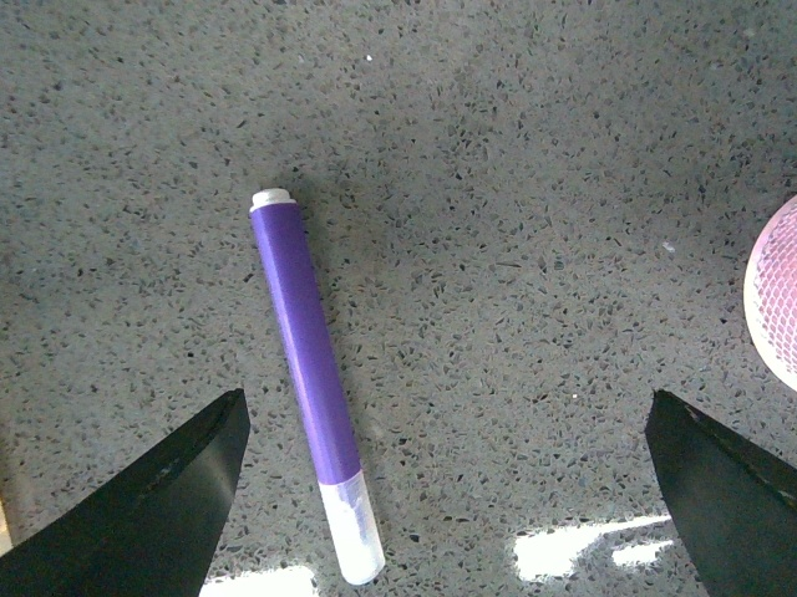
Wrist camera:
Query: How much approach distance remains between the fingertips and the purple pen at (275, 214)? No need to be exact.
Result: Approx. 8 centimetres
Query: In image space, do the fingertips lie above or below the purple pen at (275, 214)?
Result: Below
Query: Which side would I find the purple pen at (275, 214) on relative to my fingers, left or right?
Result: Left
